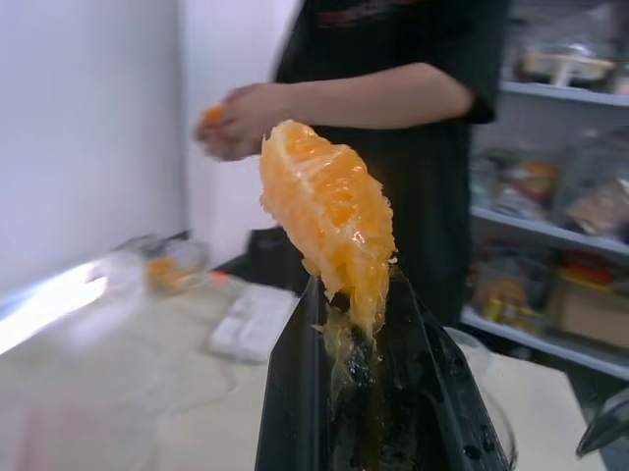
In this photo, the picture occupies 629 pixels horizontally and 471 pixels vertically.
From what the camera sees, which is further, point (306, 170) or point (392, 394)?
point (306, 170)

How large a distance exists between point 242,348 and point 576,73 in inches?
48.44

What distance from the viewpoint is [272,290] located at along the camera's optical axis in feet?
2.284

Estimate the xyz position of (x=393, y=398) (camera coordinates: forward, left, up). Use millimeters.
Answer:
(64, -13, -27)

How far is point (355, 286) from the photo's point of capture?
0.247ft

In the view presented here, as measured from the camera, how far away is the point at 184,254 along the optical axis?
0.728 m

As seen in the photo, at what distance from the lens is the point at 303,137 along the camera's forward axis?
0.097 metres

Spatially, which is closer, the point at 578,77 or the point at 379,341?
the point at 379,341

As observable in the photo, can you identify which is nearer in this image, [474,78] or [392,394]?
[392,394]

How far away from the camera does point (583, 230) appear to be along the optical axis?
1.230 metres

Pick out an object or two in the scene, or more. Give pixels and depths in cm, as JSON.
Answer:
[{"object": "person", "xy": [393, 109], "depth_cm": 50.7}]

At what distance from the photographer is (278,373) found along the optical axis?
6.6 cm

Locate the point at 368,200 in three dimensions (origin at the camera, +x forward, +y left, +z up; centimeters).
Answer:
(8.3, -1.2, 0.8)

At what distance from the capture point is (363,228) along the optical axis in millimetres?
79

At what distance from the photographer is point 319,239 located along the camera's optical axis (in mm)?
79

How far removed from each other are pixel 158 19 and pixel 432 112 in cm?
65.9

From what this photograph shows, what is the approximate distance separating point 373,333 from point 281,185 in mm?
39
